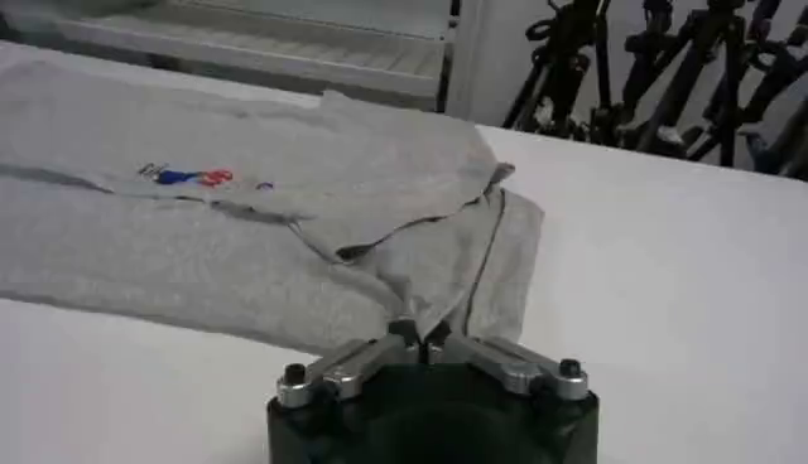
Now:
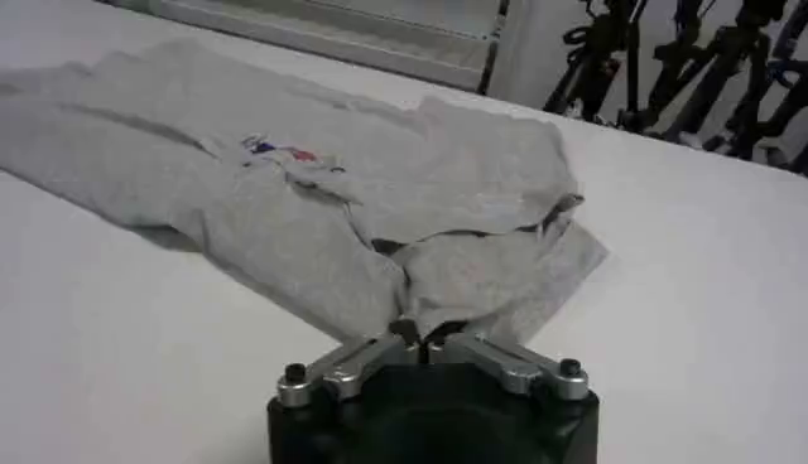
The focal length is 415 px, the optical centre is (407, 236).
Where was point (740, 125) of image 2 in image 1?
[718, 114]
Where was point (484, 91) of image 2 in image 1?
[443, 100]
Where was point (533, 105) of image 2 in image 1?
[497, 110]
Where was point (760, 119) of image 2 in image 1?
[739, 105]
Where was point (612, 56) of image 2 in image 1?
[581, 51]
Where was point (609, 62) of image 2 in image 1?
[577, 59]
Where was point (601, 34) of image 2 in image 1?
[566, 28]
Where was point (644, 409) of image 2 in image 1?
out of view
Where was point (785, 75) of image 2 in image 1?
[761, 58]
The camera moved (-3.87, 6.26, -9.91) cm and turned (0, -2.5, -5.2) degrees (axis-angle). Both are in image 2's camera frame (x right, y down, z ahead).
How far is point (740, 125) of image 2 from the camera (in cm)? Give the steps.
Match in image 1: (718, 114)
Lens distortion: small
Without the rotation = (718, 114) rotated by (0, 2.5, 5.2) degrees = (758, 140)
Shift in x = 758 - 740 = 18 px
Pixels from centre = 758 - 407 = 351 px
Depth = (focal length × move right - pixels from centre × move ahead) / shift = (415 × (-3.87) - 351 × (-9.91)) / 18 = (-1606.05 - (-3478.41)) / 18 = 1872.36 / 18 = 104.0 cm
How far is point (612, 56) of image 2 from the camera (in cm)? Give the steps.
Match in image 1: (581, 51)
Lens distortion: small
Without the rotation = (581, 51) rotated by (0, 2.5, 5.2) degrees = (619, 65)
Shift in y = 65 - 56 = 9 px, too small to triangulate
Depth ≈ 92.2 cm
